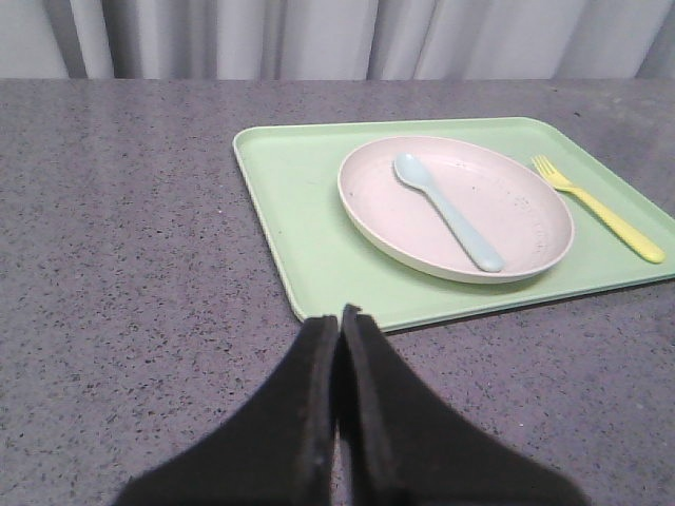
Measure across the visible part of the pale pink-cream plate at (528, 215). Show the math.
Actual span ≈ 19.2 cm
Opposite edges: (339, 175), (571, 246)
Span in pixels = √((571 - 339)² + (246 - 175)²) = 243 px
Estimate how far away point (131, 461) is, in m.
0.255
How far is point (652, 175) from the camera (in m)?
0.575
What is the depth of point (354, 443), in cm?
8.5
